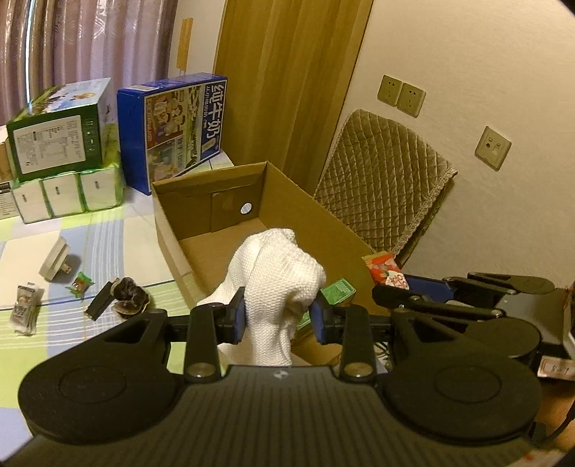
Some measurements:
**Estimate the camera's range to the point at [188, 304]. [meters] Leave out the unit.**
0.349

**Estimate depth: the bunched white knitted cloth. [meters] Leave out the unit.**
0.131

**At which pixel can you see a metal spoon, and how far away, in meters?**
Not found.

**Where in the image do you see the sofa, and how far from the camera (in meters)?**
No sofa in view.

